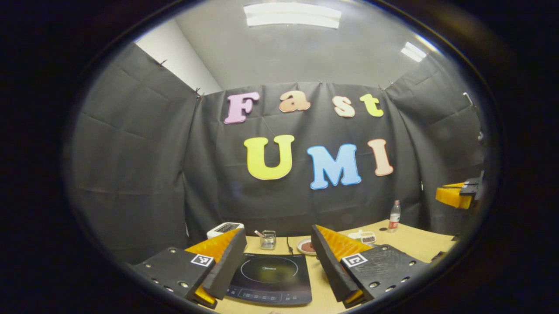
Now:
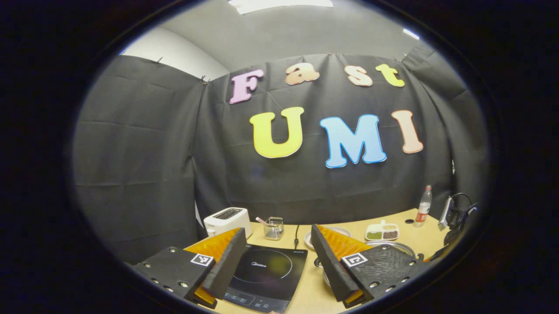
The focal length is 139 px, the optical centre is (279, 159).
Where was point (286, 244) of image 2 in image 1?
[281, 252]
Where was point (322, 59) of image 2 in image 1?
[313, 87]
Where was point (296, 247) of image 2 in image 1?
[292, 253]
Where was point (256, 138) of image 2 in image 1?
[249, 161]
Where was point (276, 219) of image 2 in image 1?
[269, 232]
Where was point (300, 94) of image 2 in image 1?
[292, 123]
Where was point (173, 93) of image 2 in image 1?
[169, 102]
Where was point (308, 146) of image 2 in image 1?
[296, 170]
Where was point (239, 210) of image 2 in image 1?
[235, 225]
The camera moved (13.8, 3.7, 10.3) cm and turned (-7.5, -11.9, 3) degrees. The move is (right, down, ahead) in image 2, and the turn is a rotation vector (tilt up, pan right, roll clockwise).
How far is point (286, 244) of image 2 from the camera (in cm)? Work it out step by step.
Match in image 1: (281, 252)
Lens distortion: too large to triangulate
Estimated depth: about 53.3 cm
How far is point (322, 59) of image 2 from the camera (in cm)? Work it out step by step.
Match in image 1: (313, 87)
Lens distortion: too large to triangulate
Estimated depth: about 82.7 cm
